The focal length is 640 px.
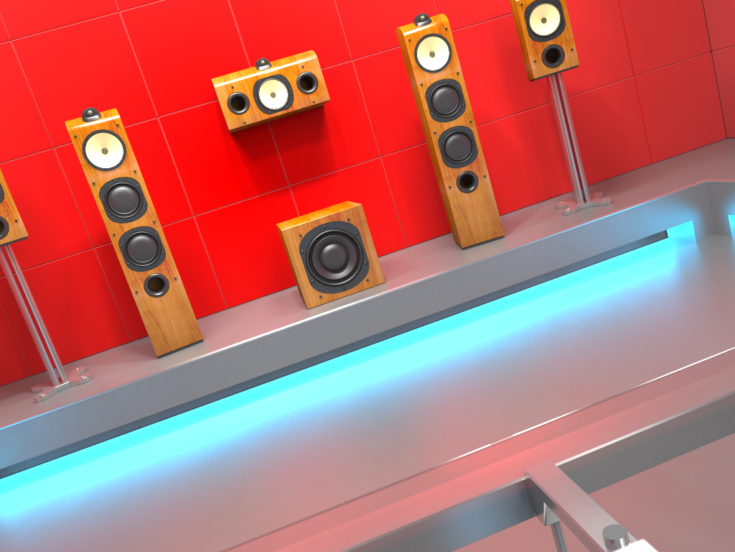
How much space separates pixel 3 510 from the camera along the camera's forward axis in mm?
2278

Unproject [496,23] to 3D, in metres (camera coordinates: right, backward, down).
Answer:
(0.67, -3.32, -1.32)

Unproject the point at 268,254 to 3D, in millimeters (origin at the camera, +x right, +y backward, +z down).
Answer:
(-511, -3272, -113)

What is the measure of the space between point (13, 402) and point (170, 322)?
2.50ft

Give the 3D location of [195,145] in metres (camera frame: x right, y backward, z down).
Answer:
(-0.84, -3.12, -0.64)

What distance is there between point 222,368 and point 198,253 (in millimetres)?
880

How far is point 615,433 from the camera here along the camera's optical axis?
333 mm

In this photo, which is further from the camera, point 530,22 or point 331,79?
point 331,79

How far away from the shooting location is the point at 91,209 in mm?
3073

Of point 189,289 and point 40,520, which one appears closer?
point 40,520

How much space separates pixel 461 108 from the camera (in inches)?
111

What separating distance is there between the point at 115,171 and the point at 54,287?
0.88 m

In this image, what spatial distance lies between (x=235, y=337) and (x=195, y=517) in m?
0.94

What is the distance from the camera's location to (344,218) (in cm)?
270

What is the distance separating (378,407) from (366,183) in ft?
4.85

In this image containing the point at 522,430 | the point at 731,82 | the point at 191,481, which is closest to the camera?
the point at 522,430

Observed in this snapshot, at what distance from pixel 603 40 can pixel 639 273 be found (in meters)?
1.49

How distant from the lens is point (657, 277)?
256 centimetres

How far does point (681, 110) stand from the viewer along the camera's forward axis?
11.8ft

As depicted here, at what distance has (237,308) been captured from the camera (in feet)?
10.5

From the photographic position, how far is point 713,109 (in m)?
3.65

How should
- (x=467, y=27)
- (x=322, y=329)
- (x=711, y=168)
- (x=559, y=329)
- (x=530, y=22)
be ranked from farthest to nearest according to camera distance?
1. (x=467, y=27)
2. (x=711, y=168)
3. (x=530, y=22)
4. (x=322, y=329)
5. (x=559, y=329)

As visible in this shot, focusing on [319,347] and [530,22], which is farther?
[530,22]
